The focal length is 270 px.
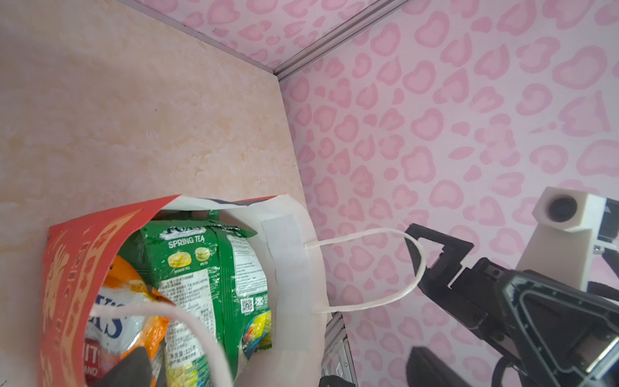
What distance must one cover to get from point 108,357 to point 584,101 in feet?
2.737

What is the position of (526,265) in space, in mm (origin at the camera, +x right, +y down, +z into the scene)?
(191, 61, 262)

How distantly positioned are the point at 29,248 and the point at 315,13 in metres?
0.705

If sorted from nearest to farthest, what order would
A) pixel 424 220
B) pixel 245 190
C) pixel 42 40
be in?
pixel 42 40, pixel 245 190, pixel 424 220

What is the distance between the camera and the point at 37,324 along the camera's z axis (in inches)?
9.88

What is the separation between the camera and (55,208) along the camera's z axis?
11.29 inches

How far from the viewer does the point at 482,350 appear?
27.70 inches

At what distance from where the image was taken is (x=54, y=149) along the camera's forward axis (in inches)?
11.82

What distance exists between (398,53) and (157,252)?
73.8cm

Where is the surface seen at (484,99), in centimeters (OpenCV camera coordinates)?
(38.5, -19.5, 66.6)

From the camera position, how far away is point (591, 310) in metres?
0.188

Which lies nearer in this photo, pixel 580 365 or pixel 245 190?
pixel 580 365

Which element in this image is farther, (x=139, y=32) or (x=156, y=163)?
(x=139, y=32)

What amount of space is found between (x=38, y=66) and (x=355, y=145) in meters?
0.682

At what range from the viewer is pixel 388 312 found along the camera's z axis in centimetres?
79.9

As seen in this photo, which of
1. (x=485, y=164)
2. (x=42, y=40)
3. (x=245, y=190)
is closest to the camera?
(x=42, y=40)

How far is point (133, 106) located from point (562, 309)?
531 millimetres

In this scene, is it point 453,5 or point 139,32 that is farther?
point 453,5

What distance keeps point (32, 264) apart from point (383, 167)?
0.733 m

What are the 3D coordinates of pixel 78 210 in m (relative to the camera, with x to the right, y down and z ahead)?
(-0.290, 0.020, 0.307)

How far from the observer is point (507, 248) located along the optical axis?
2.197ft

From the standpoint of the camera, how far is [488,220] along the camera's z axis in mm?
680

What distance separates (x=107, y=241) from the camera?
13.9cm
